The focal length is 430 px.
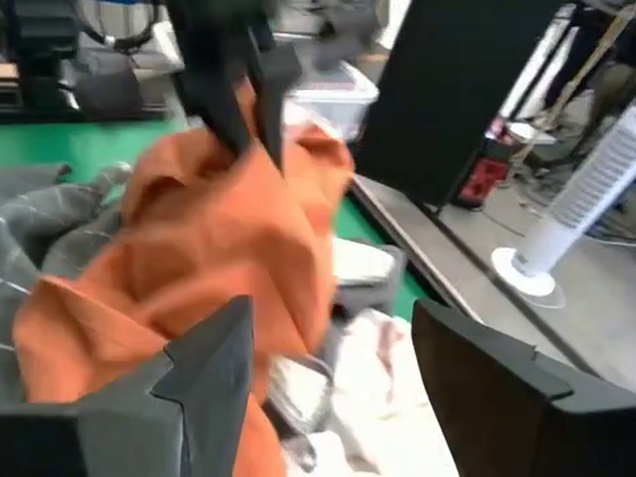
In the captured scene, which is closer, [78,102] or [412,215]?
[78,102]

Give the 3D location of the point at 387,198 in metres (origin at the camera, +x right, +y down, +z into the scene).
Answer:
(0.360, -0.211, 2.266)

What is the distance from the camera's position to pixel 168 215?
0.244 meters

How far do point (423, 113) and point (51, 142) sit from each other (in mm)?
1718

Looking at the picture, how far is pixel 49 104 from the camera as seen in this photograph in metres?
0.556

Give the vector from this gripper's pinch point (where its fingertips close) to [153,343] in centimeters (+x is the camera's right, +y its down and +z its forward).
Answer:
(-9.0, 3.6, 10.7)

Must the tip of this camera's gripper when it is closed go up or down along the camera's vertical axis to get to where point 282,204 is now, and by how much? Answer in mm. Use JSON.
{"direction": "up", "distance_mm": 38}

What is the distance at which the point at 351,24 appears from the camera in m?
0.260

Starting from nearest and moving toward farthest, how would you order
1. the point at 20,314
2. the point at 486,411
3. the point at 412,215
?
the point at 486,411 → the point at 20,314 → the point at 412,215

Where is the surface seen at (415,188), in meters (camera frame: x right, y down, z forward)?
(0.501, -0.257, 2.248)

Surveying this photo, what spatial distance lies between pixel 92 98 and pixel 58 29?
0.370 m

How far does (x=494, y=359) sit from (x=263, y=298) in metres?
0.188

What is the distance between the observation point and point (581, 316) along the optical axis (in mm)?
1995

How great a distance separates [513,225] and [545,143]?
107.7 centimetres

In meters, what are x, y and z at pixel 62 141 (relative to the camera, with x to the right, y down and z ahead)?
(-0.339, -0.129, 0.548)

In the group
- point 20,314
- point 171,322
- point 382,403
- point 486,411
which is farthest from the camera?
point 382,403

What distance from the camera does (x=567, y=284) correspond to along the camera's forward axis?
2.155 meters

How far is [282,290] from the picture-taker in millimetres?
249

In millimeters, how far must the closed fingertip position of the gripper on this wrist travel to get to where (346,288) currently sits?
255

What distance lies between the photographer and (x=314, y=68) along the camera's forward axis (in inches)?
11.23

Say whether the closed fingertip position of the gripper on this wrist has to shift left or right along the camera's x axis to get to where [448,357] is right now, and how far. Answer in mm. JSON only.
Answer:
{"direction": "right", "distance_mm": 22}

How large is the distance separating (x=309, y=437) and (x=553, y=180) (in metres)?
3.210

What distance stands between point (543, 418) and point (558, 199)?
2060 millimetres

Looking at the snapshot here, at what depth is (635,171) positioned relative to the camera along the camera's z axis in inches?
64.74

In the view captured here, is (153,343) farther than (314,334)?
No

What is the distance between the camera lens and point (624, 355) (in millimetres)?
1868

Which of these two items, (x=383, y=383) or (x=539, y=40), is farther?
(x=539, y=40)
